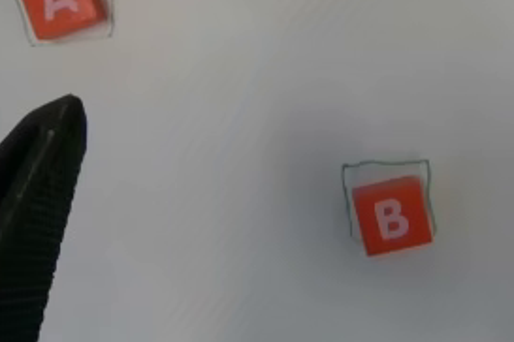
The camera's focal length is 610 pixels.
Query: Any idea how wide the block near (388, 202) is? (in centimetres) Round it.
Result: 3
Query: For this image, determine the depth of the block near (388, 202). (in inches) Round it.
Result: 11
